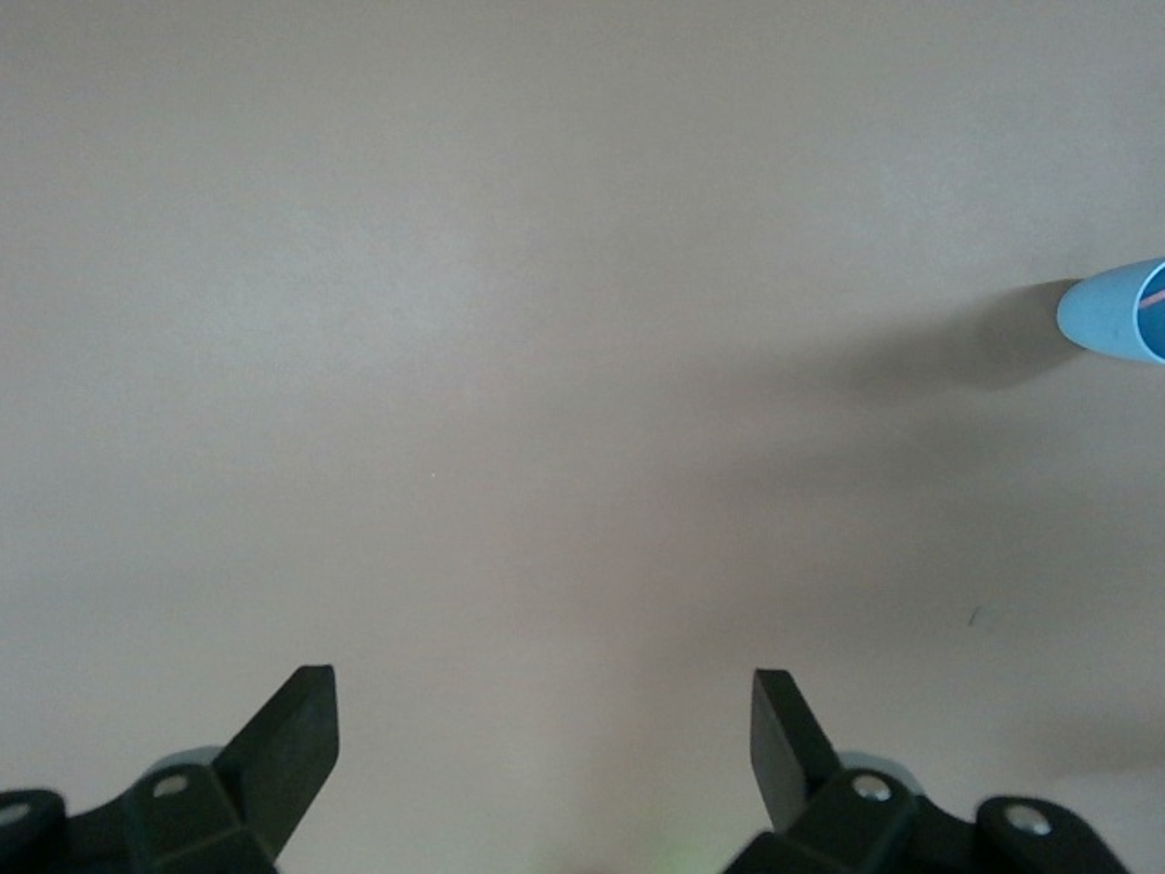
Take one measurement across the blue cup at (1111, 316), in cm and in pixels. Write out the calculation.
True span ≈ 6.4 cm
Edge pixels: (1111, 270), (1111, 354)
Span in pixels = 354 - 270 = 84 px
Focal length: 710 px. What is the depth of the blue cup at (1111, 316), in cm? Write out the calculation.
Depth = focal length × true span / span in pixels = 710 × 6.4 / 84 = 54.1 cm
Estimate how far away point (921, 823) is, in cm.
10.1
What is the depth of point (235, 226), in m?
0.58
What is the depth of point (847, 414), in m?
0.60
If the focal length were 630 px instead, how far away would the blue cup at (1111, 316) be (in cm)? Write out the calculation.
Depth = focal length × true span / span in pixels = 630 × 6.4 / 84 = 48.0 cm
